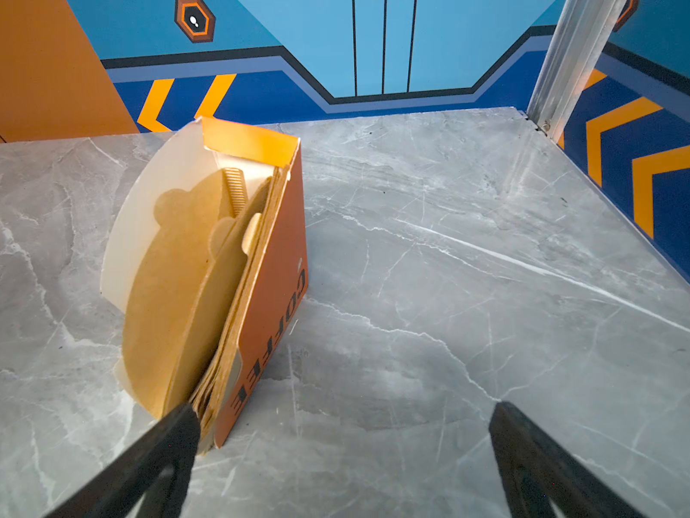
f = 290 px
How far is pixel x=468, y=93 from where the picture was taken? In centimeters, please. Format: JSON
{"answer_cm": 40.6}

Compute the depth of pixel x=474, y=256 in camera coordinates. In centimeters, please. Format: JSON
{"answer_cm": 23.3}

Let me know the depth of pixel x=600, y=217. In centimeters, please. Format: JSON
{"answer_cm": 25.2}

